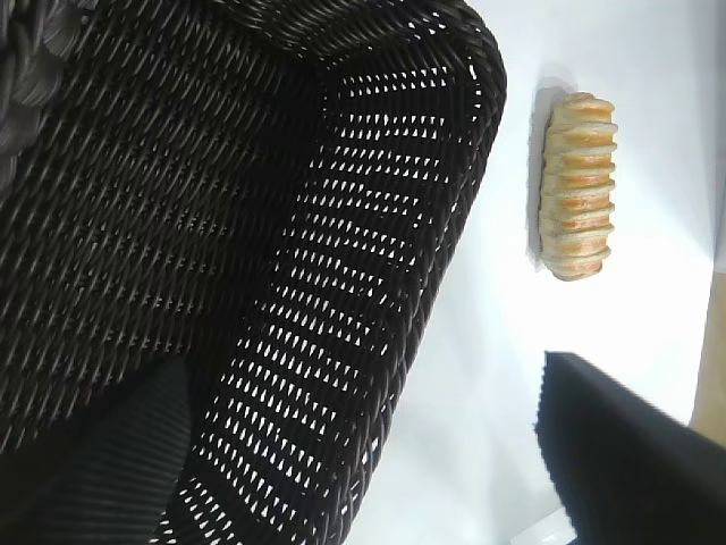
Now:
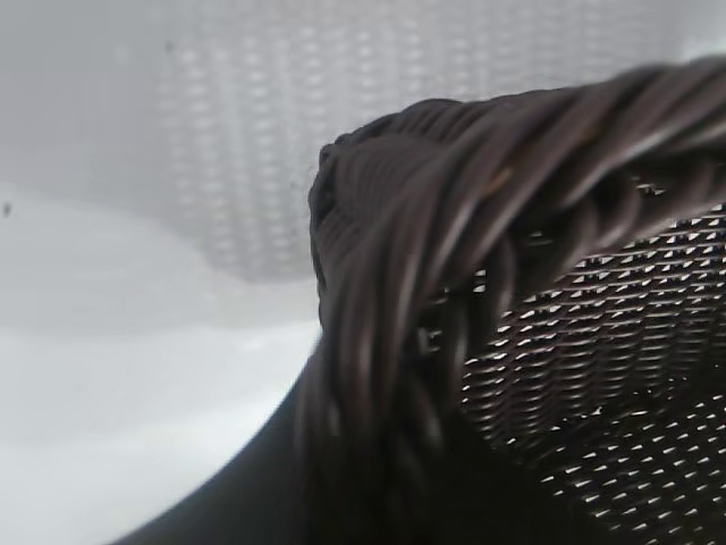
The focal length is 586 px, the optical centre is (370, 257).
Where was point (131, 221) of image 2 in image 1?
out of view
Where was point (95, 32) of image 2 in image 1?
out of view
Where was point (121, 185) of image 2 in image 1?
out of view
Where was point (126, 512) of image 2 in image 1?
out of view
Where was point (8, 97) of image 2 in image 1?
out of view
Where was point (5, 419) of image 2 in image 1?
out of view
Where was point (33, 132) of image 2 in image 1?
out of view
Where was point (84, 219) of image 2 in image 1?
out of view
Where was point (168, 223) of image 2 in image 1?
out of view
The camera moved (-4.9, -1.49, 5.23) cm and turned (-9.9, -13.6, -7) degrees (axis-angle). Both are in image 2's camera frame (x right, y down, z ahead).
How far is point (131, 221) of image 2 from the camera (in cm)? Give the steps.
Same point in image 1: out of view, so can't triangulate
Estimated depth ≈ 19.8 cm
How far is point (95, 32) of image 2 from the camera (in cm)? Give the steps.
Same point in image 1: out of view, so can't triangulate
Estimated depth ≈ 17.0 cm
